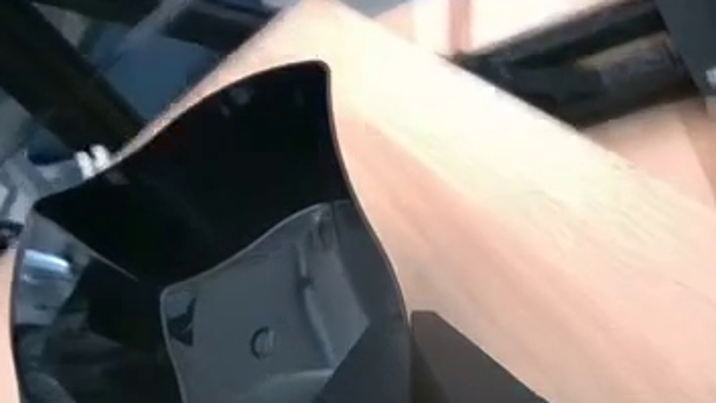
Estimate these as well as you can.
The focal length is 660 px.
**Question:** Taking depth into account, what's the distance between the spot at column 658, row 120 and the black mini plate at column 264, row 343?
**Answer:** I'd say 27.5 cm.

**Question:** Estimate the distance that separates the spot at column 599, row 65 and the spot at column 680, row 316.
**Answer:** That's roughly 25.4 cm.

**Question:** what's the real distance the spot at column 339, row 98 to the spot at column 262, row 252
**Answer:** Looks like 8.6 cm.

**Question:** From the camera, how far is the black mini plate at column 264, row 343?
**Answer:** Looks like 14.4 cm.

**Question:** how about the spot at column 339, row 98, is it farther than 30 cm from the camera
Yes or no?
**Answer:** No.

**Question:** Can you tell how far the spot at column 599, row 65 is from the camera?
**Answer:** It's about 35.7 cm away.

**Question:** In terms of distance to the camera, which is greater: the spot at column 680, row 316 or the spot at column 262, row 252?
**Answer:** The spot at column 262, row 252, it's more distant.

